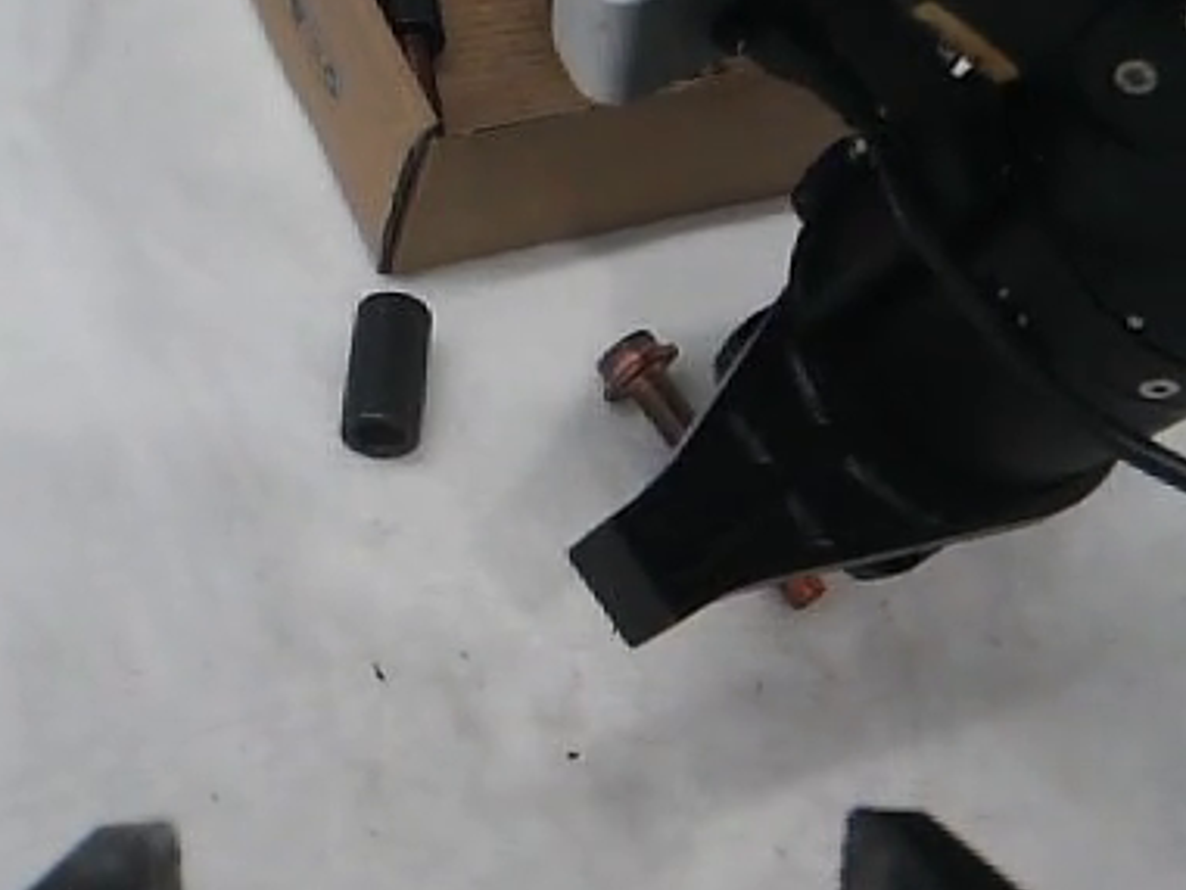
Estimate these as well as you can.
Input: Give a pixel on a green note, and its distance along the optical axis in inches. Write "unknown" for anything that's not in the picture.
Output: unknown
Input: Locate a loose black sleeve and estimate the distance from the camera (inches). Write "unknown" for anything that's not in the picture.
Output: (x=387, y=378), 13.1 inches
